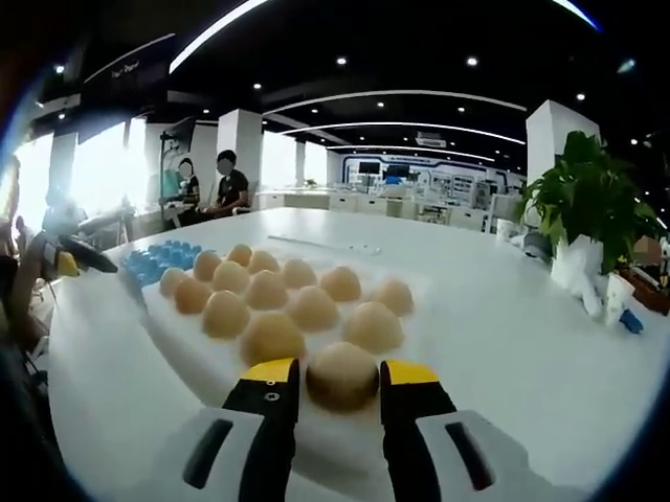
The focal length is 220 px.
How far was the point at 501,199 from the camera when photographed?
2139mm

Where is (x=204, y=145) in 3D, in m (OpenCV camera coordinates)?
(-3.142, -2.674, 3.980)

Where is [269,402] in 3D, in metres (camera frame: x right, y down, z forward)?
(-0.027, 0.056, 0.070)

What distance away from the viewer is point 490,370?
14.6cm

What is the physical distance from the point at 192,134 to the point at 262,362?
79.67 inches

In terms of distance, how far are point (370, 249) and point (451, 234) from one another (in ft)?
1.35

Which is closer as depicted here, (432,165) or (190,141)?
(190,141)

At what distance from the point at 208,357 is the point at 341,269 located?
0.489 ft

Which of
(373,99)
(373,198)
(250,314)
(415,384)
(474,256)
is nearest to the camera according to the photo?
(415,384)

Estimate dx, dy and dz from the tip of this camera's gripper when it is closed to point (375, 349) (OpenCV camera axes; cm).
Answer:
(1.3, 0.6, 1.2)

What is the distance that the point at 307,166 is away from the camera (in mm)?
5951

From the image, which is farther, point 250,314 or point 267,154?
point 267,154

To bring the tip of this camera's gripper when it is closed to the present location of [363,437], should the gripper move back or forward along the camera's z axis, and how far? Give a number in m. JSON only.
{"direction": "back", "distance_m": 0.047}

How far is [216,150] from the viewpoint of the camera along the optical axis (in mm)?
4281

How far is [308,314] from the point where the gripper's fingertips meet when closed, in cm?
5.1

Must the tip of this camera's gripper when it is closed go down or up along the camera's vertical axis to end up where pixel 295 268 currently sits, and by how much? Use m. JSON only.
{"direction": "up", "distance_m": 0.046}

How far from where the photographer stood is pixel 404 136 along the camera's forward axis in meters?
5.62

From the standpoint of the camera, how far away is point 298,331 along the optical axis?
0.14 metres

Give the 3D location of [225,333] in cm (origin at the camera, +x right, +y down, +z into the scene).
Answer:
(-8.3, 5.4, 14.2)

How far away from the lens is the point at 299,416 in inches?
3.55

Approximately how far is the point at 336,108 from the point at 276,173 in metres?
2.50

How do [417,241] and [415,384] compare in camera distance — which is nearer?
[415,384]

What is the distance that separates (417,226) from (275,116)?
18.181 ft

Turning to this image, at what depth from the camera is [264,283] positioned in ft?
0.63

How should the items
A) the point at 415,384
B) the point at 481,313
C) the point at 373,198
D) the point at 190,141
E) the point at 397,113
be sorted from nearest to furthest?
the point at 415,384, the point at 481,313, the point at 190,141, the point at 373,198, the point at 397,113

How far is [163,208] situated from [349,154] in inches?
225.88

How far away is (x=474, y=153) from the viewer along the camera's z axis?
199.16 inches
